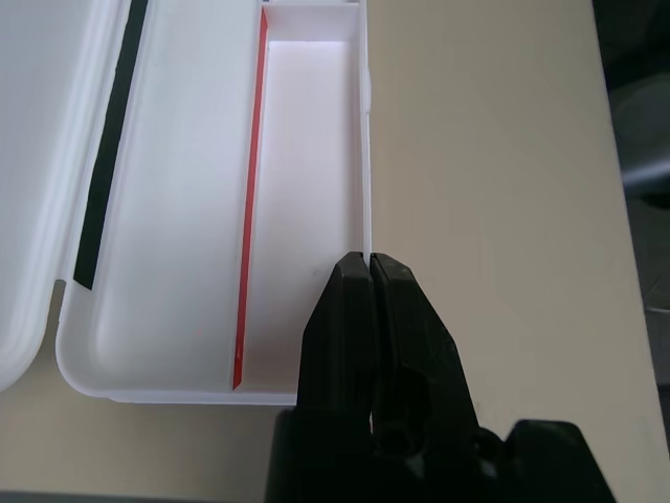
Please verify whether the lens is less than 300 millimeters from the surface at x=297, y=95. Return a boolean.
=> True
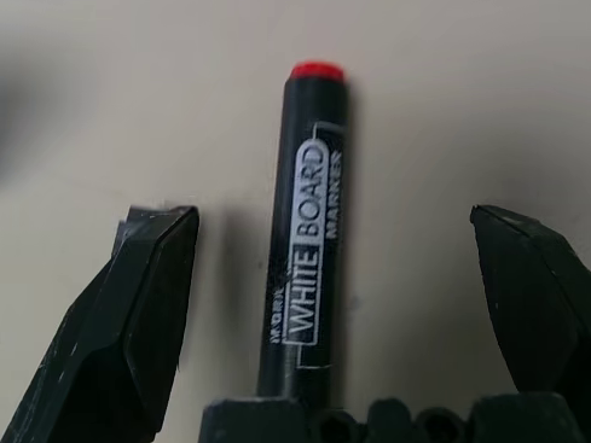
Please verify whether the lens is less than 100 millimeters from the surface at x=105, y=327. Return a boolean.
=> True
